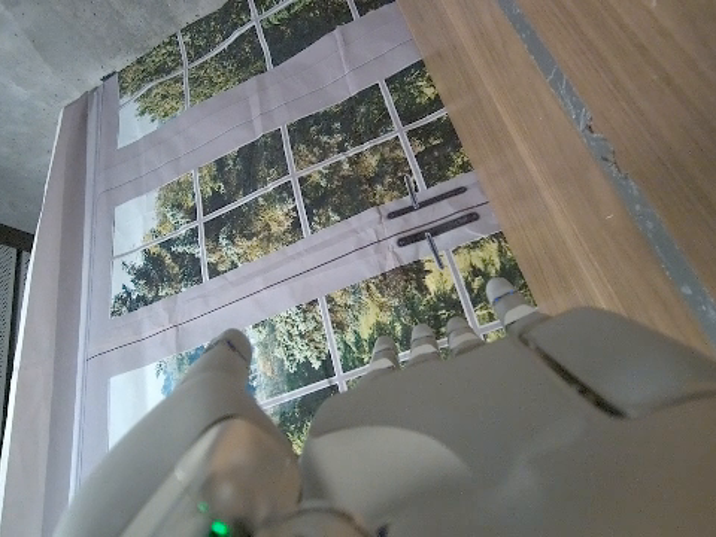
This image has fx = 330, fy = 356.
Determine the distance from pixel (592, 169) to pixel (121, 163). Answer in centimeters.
85 cm
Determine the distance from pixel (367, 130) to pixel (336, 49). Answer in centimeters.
20 cm
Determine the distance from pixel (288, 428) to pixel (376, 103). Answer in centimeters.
51 cm
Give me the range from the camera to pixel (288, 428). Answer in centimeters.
46 cm
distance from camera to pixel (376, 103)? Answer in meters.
0.59 m
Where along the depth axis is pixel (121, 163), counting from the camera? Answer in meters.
0.73 m
